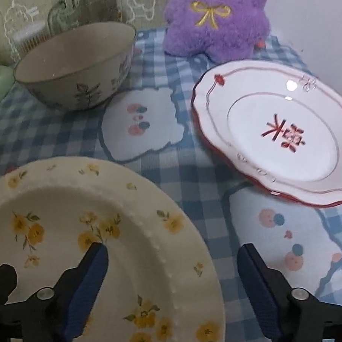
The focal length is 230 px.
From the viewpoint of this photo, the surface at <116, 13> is 0.250 m away.
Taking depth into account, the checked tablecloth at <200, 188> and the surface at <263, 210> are 0.050 m apart.
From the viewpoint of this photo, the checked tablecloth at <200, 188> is 0.172 m away.
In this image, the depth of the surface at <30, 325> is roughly 0.052 m.
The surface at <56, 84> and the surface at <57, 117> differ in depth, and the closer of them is the surface at <56, 84>.
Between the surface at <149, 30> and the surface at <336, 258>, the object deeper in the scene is the surface at <149, 30>.
